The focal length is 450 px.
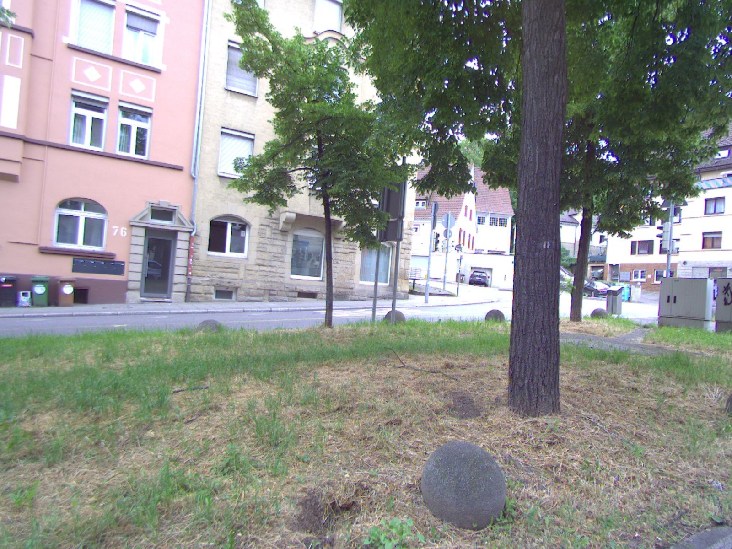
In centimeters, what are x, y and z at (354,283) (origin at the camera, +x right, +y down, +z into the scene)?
(-53, 39, 2031)

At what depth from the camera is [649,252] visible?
48.9 metres

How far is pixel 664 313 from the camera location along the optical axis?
12695 mm

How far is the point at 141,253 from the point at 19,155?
452 cm

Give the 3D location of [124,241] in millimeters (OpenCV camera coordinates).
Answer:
(-8436, -1118, 15646)

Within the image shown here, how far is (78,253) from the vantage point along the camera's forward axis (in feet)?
49.1

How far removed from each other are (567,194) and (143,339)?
9956mm

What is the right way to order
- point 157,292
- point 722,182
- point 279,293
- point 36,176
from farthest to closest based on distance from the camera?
point 722,182, point 279,293, point 157,292, point 36,176

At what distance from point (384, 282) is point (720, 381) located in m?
16.2

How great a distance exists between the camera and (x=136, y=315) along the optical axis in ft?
40.4

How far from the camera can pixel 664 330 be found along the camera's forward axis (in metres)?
10.4

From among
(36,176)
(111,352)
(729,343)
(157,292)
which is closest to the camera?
(111,352)

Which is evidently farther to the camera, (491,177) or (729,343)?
(729,343)

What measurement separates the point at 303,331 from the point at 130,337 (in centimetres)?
256

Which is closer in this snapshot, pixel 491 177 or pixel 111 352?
pixel 111 352

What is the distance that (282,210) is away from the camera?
58.9ft

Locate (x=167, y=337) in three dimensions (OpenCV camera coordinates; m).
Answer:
(-3.01, 0.92, 6.79)

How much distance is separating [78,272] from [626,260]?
52.8 meters

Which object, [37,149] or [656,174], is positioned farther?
[37,149]

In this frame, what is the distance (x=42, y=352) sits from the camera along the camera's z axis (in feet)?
17.8

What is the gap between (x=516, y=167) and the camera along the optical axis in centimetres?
417

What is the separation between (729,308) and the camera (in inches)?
452

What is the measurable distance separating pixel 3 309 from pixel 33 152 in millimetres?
5148
